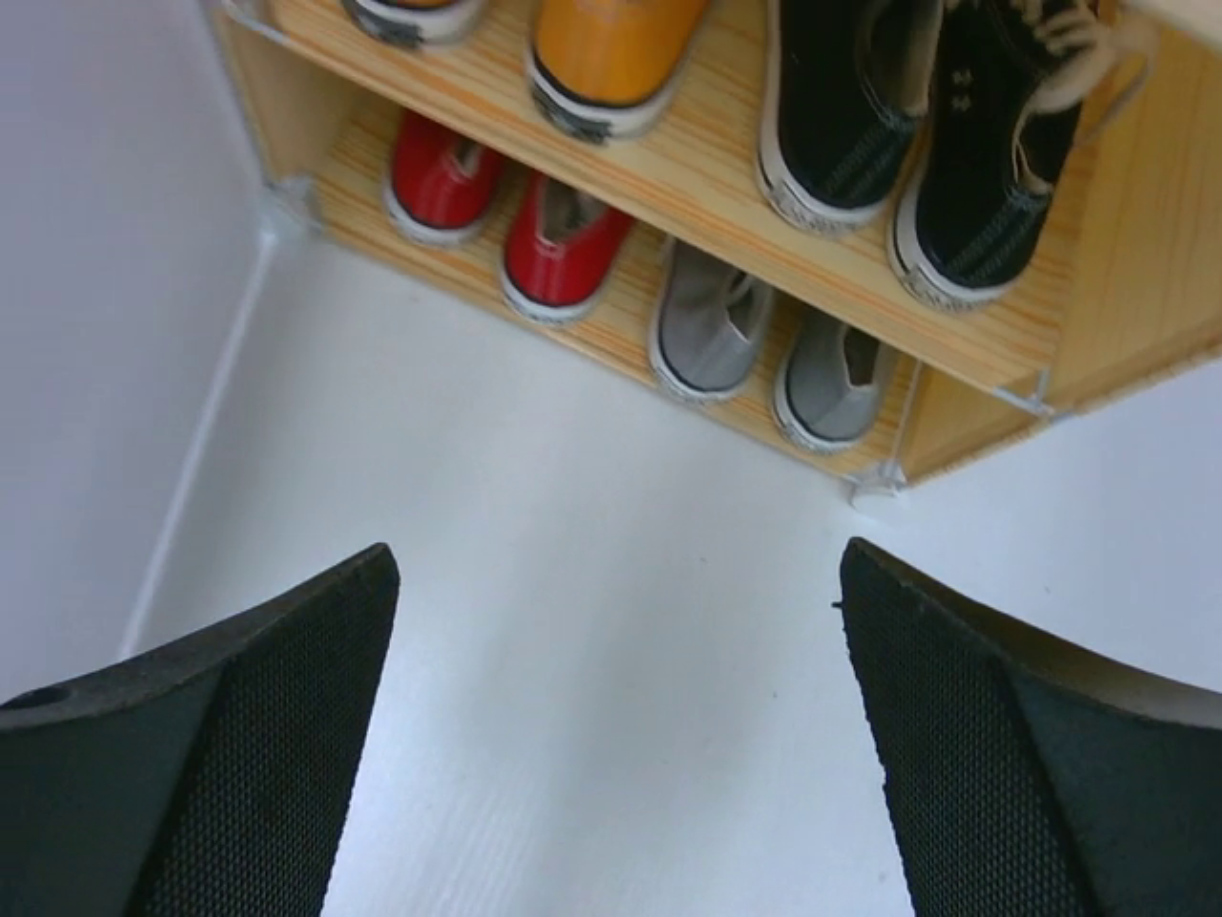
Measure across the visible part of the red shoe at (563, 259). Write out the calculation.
Actual size ≈ 6.1 cm
Edge pixels: (508, 235), (606, 278)
Size in the image = sqrt((606 - 508)^2 + (278 - 235)^2) = 107 px
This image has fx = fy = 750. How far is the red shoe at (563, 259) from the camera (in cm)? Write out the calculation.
Depth = focal length * actual size / size in the image = 750 * 6.1 / 107 = 42.8 cm
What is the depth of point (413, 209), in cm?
42.0
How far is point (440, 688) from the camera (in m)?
0.402
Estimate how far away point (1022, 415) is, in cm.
35.6
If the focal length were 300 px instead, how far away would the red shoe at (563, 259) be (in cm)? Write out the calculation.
Depth = focal length * actual size / size in the image = 300 * 6.1 / 107 = 17.1 cm
